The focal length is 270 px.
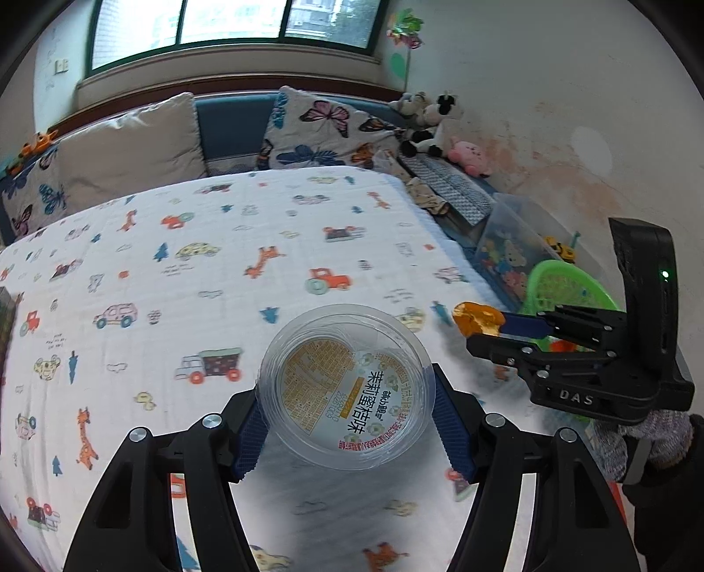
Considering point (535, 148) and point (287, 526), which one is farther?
point (535, 148)

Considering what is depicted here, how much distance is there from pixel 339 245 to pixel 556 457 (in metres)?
0.29

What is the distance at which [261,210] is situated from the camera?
326 mm

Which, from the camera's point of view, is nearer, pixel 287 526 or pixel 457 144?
pixel 287 526

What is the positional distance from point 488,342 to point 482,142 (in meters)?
1.22

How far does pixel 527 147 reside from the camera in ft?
2.63

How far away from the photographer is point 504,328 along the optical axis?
0.644ft

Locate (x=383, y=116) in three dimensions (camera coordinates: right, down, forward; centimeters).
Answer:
(15.4, -86.7, 107.1)

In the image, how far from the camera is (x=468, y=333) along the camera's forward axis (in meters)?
0.20

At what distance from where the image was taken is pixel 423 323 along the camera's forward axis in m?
0.26

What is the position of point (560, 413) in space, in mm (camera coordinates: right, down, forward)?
(227, 124, 209)

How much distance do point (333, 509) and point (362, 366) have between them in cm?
11.0

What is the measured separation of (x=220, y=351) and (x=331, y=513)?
0.14 meters

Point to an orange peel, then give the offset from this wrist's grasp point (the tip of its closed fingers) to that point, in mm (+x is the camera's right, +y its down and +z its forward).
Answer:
(477,316), offset (97, -22, 61)

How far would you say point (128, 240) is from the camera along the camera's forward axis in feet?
0.80

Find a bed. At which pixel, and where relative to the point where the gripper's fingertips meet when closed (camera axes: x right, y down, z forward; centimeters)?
(220, 264), offset (-13.3, -7.0, 12.1)

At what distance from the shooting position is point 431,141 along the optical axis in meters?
1.03

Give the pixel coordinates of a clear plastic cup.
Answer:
(346,389)

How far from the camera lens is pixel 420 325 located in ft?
0.83

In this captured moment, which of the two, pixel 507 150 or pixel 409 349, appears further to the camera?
pixel 507 150
